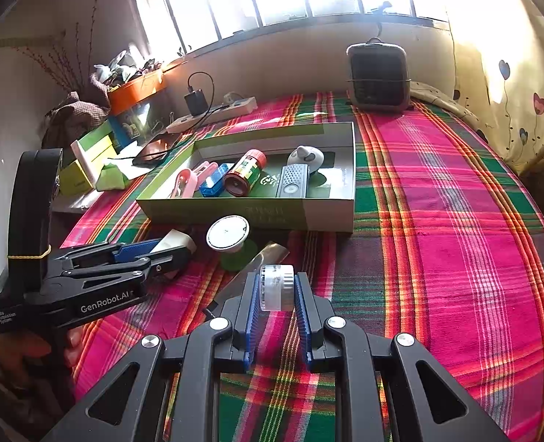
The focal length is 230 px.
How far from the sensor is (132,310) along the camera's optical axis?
0.168m

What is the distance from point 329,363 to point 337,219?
0.121 meters

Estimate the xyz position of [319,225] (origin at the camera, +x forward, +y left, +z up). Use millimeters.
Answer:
(180, -38, -4)

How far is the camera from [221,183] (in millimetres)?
258

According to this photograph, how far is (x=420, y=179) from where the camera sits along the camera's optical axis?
0.200 meters

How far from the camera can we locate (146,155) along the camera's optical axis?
39.4 centimetres

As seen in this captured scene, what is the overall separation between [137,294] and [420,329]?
0.570 ft

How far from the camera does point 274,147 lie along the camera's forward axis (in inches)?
11.80

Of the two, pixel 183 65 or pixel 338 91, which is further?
pixel 183 65

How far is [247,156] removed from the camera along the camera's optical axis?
0.809 ft

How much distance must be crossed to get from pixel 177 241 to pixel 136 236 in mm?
104

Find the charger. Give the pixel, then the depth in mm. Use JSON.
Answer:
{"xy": [175, 240], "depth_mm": 193}

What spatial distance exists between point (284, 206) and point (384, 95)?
32.2cm

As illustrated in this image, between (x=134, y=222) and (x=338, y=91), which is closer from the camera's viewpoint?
(x=134, y=222)

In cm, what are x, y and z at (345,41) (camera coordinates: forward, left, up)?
(42.0, -18.6, 46.1)

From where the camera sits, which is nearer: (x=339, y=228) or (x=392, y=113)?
(x=339, y=228)

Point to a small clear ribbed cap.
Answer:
(276, 287)

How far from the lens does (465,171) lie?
19.0cm

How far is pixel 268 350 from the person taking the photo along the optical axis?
125 millimetres
